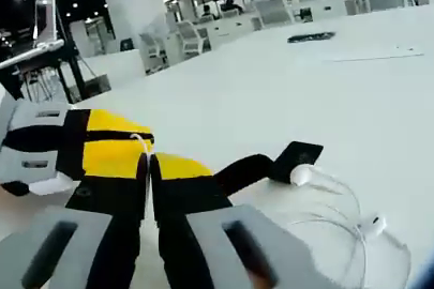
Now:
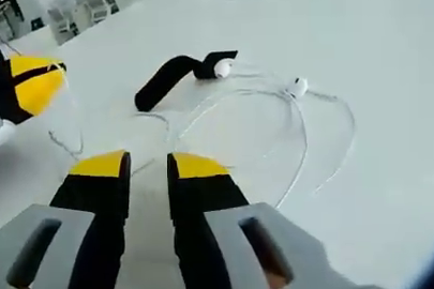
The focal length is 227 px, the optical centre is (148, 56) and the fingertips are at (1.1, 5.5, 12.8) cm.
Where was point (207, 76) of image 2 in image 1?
[281, 180]
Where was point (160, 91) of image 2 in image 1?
[230, 186]
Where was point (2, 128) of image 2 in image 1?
[54, 180]
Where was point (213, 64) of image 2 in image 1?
[290, 169]
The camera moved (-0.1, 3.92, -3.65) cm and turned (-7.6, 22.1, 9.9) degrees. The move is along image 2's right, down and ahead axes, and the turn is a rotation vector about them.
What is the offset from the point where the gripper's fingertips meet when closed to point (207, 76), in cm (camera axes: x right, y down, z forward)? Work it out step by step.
In image 1: (281, 180)
Lens distortion: too large to triangulate
Estimated depth: about 20.2 cm
Right of the camera: about 5.4 cm
Down from the camera: about 1.8 cm
From the fingertips = (right, down, depth) - fingertips = (5.4, 1.8, 20.2) - (1.1, 5.5, 12.8) = (4.3, -3.7, 7.4) cm
Would the fingertips close on that exact spot? no
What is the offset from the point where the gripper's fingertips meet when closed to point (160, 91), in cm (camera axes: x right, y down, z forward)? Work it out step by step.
In image 1: (230, 186)
Lens distortion: too large to triangulate
Estimated depth: about 19.0 cm
Right of the camera = (x - centre x) * depth / focal length = (160 - 148) * 19.0 / 227 = 1.0 cm
Down from the camera = (y - centre y) * depth / focal length = (91 - 56) * 19.0 / 227 = 2.9 cm
From the fingertips = (right, down, depth) - fingertips = (1.0, 2.9, 19.0) - (1.1, 5.5, 12.8) = (-0.1, -2.6, 6.2) cm
Would the fingertips close on that exact spot? no
